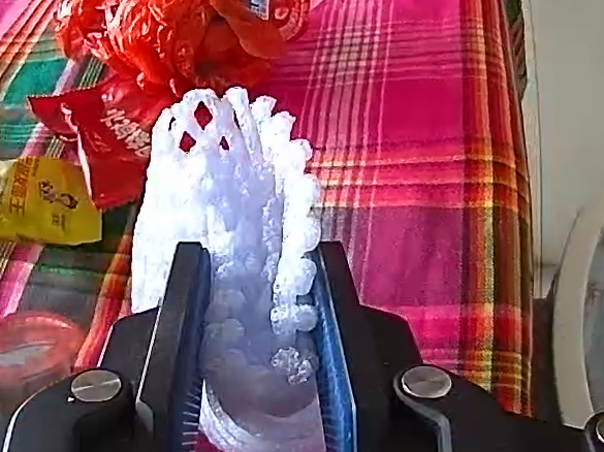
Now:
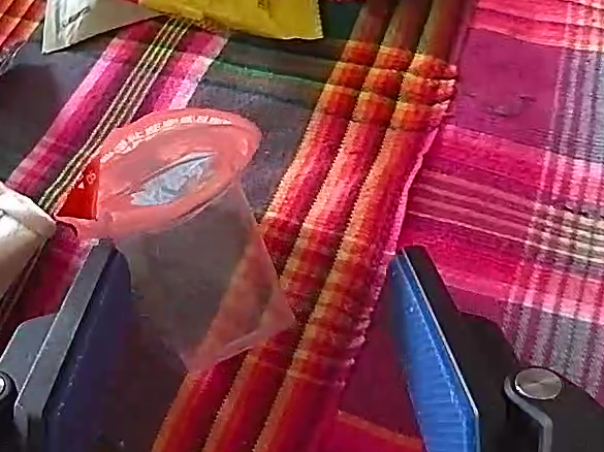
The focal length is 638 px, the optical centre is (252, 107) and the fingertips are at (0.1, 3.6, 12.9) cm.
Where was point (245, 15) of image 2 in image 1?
[44, 233]
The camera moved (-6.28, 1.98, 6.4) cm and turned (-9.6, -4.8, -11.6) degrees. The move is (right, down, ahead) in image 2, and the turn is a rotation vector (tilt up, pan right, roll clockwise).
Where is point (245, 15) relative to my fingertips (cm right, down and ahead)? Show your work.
Match in image 1: (44, 233)
Lens distortion: too large to triangulate
Depth by eye ≈ 18.2 cm
Right of the camera = (x - centre x) · depth / focal length = (245 - 252) · 18.2 / 638 = -0.2 cm
Down from the camera = (y - centre y) · depth / focal length = (15 - 107) · 18.2 / 638 = -2.6 cm
Offset = (right, down, depth) - fingertips = (-0.2, -2.6, 18.2) - (0.1, 3.6, 12.9) = (-0.3, -6.2, 5.3) cm
Between the fingers? no
